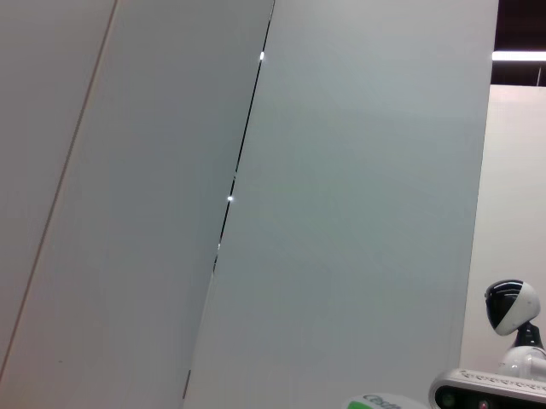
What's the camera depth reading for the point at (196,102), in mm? 752 millimetres
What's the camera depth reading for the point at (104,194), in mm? 573 millimetres
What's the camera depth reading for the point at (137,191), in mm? 633 millimetres
